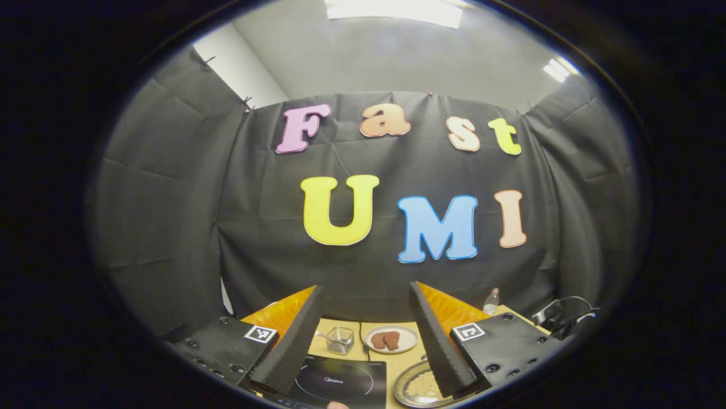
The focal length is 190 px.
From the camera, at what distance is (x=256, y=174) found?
32.37 inches

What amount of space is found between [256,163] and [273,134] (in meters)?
0.216

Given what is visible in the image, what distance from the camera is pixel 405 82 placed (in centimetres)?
176.8

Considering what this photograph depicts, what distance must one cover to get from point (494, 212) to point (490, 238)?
0.149m

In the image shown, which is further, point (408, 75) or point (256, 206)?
point (408, 75)

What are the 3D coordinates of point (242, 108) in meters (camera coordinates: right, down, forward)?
(-0.879, -0.811, 0.907)

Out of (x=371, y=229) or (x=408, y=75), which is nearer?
(x=371, y=229)

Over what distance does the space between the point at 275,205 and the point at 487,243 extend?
1022 mm

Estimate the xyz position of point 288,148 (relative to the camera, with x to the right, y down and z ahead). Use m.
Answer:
(-0.388, -0.342, 0.845)

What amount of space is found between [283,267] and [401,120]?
1.003m

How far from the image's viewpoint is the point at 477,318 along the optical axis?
0.071 metres

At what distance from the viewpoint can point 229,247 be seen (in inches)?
30.02

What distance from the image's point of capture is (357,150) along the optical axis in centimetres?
80.4

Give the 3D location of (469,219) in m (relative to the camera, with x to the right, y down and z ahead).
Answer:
(0.483, 0.067, 0.718)

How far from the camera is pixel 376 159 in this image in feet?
2.584

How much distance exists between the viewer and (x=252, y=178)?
81.8 cm

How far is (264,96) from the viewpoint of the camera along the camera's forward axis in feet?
5.071

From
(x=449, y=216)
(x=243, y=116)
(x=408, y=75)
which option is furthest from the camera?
(x=408, y=75)

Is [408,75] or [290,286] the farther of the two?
[408,75]

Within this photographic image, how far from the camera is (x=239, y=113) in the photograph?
0.888 meters

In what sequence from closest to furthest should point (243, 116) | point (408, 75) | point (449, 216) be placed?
point (449, 216), point (243, 116), point (408, 75)

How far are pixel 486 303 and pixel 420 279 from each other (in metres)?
0.351

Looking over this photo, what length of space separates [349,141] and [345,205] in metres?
0.350
